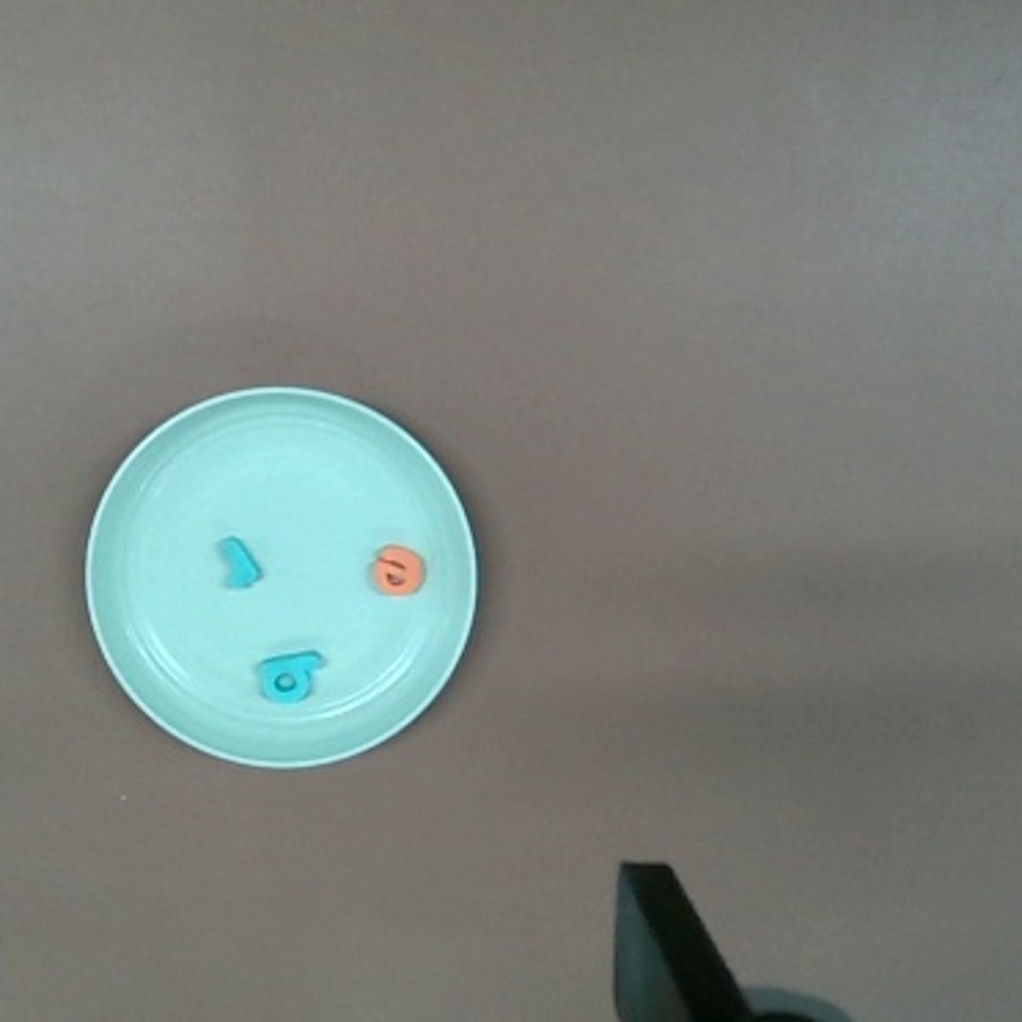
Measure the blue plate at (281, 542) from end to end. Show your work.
Physical span ≈ 19.9 cm
Endpoints: (86, 576), (476, 576)
Span in pixels = 476 − 86 = 390 px
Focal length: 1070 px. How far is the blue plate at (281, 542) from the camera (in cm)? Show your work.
Distance from the camera = focal length × physical span ÷ span in pixels = 1070 × 19.9 ÷ 390 = 54.6 cm
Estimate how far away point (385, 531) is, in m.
0.557
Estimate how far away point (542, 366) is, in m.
0.548
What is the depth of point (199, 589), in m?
0.562
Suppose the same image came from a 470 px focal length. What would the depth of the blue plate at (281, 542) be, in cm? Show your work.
Distance from the camera = focal length × physical span ÷ span in pixels = 470 × 19.9 ÷ 390 = 24.0 cm
